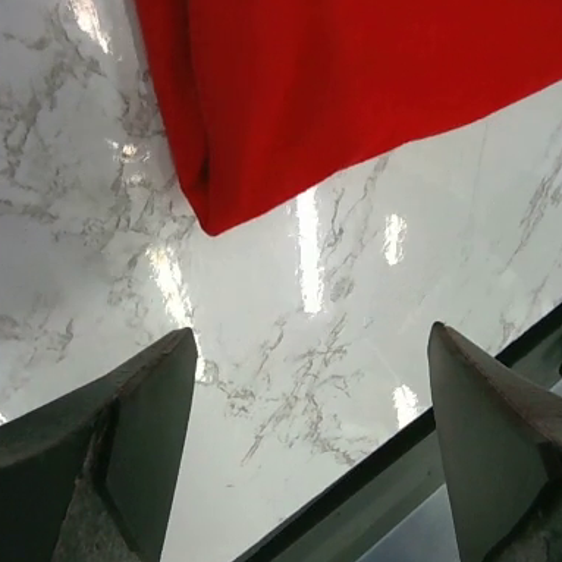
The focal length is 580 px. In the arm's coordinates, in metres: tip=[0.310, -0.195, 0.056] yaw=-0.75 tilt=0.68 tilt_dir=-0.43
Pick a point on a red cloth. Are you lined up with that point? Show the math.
Red cloth: pixel (317, 40)
Where the gripper would land if it went straight down: (214, 249)
Error right in the image ≈ 0.027 m
Error up in the image ≈ 0.063 m
Image right, in the arm's axes = (cos(yaw), sin(yaw)) = (cos(-0.75), sin(-0.75)) = (0.732, -0.682)
Image up, in the arm's axes = (-sin(yaw), cos(yaw)) = (0.682, 0.732)
Move = error right × image right + error up × image up = 0.027 × (0.732, -0.682) + 0.063 × (0.682, 0.732) = (0.063, 0.028) m
Goal = tip + move = (0.310, -0.195) + (0.063, 0.028) = (0.373, -0.167) m
Distance to move = √(0.063² + 0.028²) = 0.069 m
Lined up (within 0.02 m)? 0.069 ≥ 0.02, so no
